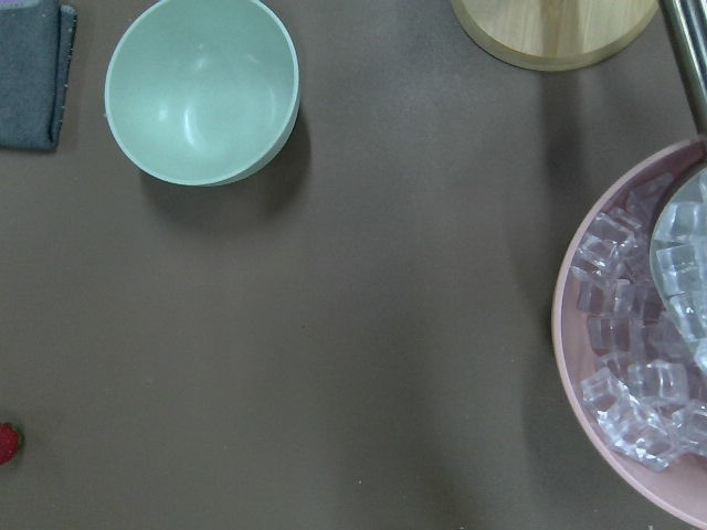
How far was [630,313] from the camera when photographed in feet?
1.005

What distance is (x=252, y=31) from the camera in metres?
0.358

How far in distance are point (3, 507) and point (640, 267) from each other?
1.600 feet

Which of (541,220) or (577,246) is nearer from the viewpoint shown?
(577,246)

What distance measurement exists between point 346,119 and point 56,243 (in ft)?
0.818

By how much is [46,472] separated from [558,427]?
14.94 inches

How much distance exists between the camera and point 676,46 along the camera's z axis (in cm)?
23.2

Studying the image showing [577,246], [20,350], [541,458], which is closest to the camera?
[577,246]

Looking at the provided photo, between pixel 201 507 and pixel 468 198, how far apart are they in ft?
0.970

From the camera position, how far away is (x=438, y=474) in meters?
0.350

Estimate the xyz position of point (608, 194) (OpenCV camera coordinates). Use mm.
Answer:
(126, -34, 253)

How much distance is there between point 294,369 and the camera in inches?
14.58

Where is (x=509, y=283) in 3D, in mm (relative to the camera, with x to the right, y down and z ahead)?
(107, 14, 353)

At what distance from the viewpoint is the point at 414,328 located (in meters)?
0.360

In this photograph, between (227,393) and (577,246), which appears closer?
(577,246)

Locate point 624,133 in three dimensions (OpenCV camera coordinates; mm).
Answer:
(185, -89, 350)

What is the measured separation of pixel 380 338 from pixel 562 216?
0.152 metres

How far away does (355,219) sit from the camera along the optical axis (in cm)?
37.2

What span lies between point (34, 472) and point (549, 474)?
38.1 centimetres

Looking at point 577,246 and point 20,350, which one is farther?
point 20,350

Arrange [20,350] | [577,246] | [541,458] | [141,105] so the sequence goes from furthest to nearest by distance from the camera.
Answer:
1. [20,350]
2. [141,105]
3. [541,458]
4. [577,246]

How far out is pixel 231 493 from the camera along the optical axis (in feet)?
1.212

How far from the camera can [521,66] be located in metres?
0.362
